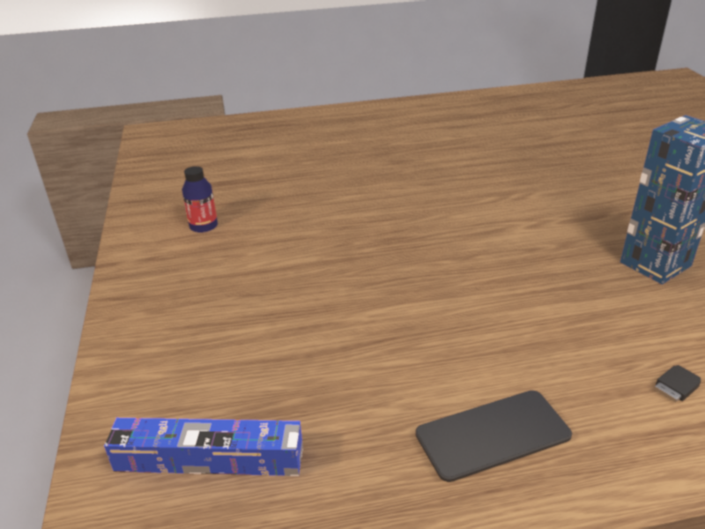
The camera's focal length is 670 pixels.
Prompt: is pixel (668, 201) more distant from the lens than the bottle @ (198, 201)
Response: Nope.

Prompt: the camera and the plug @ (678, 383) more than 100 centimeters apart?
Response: Nope.

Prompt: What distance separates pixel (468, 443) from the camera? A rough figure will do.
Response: It's roughly 72 centimeters from the lens.

